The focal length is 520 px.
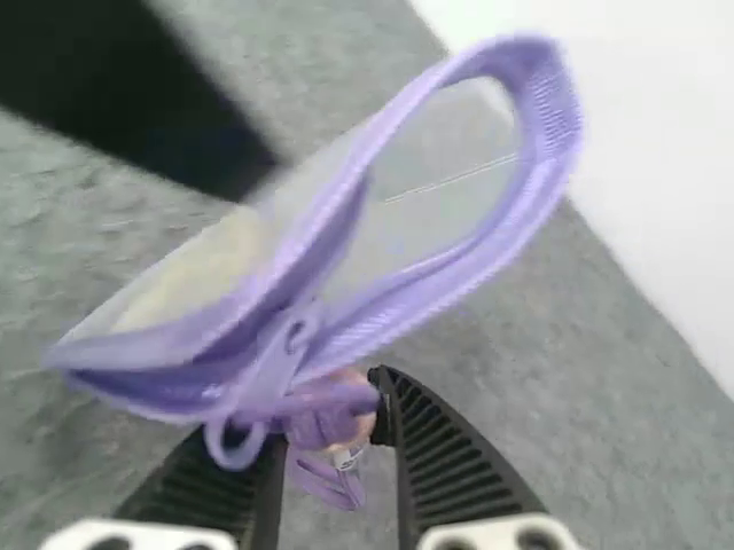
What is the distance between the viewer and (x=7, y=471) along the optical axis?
21.6cm

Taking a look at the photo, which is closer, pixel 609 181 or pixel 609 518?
pixel 609 518

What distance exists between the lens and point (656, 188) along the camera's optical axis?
0.41 m

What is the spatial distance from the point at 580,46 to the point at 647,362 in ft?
0.84

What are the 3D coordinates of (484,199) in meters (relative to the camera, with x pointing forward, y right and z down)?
(0.404, 0.083, -0.059)

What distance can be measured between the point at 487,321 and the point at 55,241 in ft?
0.87

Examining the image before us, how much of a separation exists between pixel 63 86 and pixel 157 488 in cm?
9.4

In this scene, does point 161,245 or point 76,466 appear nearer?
point 76,466

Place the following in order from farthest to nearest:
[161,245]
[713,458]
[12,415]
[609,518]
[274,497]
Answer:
[713,458], [609,518], [161,245], [12,415], [274,497]

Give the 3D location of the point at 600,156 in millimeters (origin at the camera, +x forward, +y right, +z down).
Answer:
(427, 182, -98)

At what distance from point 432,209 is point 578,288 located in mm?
141

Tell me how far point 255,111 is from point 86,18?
9.27 inches

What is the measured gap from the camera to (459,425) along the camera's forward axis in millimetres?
102

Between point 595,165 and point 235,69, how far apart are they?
0.962 ft

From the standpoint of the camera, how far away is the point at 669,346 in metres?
0.44

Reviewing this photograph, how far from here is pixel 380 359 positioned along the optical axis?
1.031 ft

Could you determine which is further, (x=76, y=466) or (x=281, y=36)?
(x=281, y=36)

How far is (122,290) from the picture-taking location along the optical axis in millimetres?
263

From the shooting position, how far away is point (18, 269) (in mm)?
246

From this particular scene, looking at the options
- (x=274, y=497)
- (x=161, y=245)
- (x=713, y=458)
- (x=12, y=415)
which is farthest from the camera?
(x=713, y=458)

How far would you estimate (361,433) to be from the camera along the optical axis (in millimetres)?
118

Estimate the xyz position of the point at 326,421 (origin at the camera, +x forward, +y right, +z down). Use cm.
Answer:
(11.2, -1.1, 3.2)

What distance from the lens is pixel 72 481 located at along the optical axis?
225 mm
